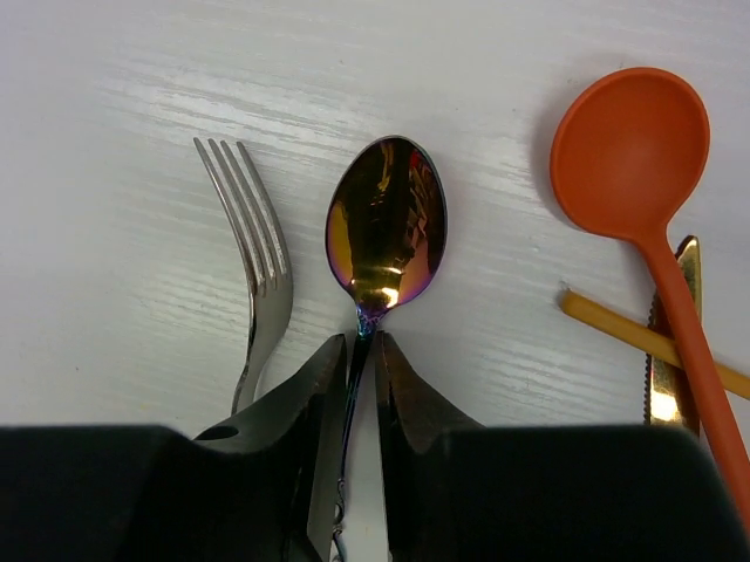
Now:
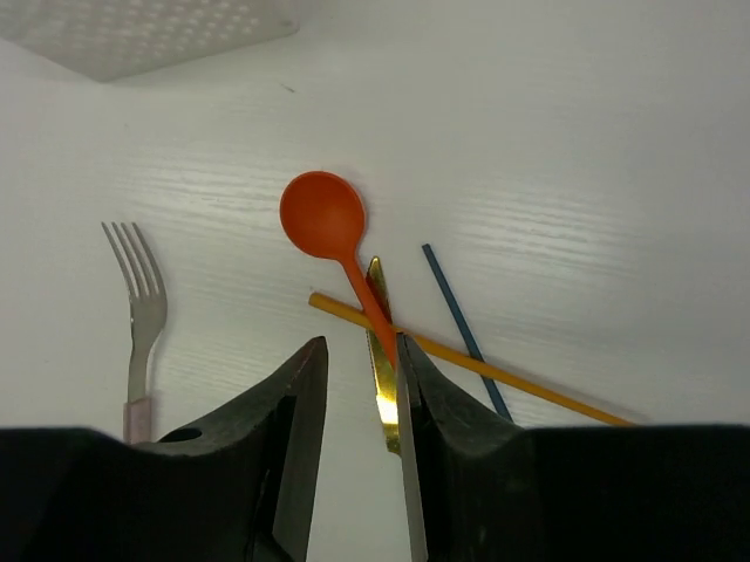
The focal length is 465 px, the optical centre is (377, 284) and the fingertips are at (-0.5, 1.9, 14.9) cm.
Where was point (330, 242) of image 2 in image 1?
[623, 208]
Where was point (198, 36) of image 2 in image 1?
out of view
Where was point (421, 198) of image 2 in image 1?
out of view
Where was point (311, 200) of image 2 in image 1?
[614, 128]
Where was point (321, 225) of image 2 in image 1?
[617, 176]
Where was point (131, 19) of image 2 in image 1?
out of view
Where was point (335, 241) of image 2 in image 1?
[633, 208]
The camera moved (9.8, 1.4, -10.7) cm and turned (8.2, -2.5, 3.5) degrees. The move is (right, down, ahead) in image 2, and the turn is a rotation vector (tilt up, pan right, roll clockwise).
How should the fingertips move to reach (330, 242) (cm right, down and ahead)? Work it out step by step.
Same point in image 1: (623, 208)
Lens distortion: small
Without the rotation = (623, 208) rotated by (-8.2, 2.5, -3.5) degrees = (642, 259)
Disparity in x = 642 - 330 = 312 px
Pixels from centre = 642 - 377 = 265 px
Depth = (focal length * move right - pixels from centre * move ahead) / disparity = (465 * 9.8 - 265 * (-10.7)) / 312 = (4557 - (-2835.5)) / 312 = 7392.5 / 312 = 23.7 cm
Right of the camera = (x - centre x) * depth / focal length = (330 - 377) * 23.7 / 465 = -2.4 cm
Down from the camera = (y - centre y) * depth / focal length = (242 - 284) * 23.7 / 465 = -2.1 cm
From the fingertips = (right, down, depth) - fingertips = (-2.4, -2.1, 23.7) - (-0.5, 1.9, 14.9) = (-1.9, -4.0, 8.8) cm
Would the fingertips close on that exact spot? no
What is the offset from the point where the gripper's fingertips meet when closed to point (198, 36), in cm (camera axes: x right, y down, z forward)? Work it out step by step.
Same point in image 1: out of view, so can't triangulate
Depth ≈ 21.4 cm
Right of the camera ≈ -8.3 cm
Down from the camera ≈ -11.6 cm
From the fingertips = (right, down, depth) - fingertips = (-8.3, -11.6, 21.4) - (-0.5, 1.9, 14.9) = (-7.8, -13.5, 6.5) cm
Would the fingertips close on that exact spot? no
